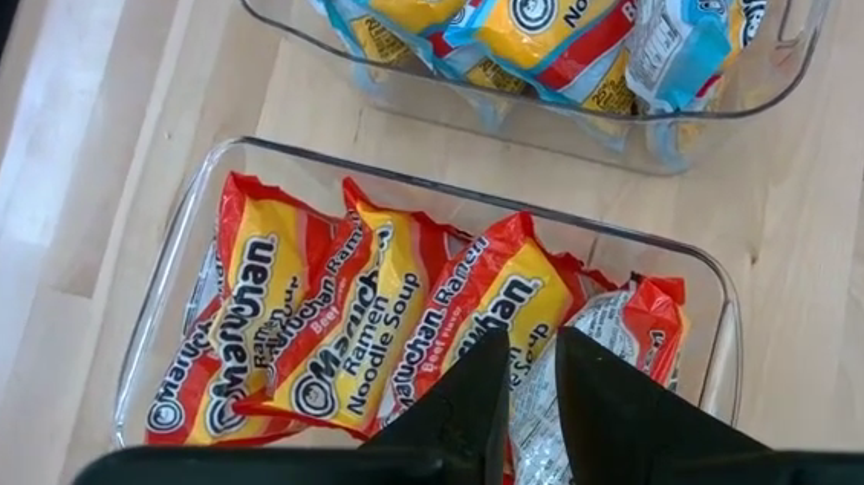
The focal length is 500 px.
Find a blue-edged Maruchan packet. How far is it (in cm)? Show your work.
Location: (548, 25)
Edges: (447, 36), (622, 46)
Apparent size = sqrt((622 - 447)^2 + (46 - 36)^2) = 175 px
Real size: about 8.9 cm
Depth = focal length * real size / apparent size = 500 * 8.9 / 175 = 25.4 cm
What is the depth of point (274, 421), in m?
0.230
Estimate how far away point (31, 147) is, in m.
0.376
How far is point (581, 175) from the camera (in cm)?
30.1
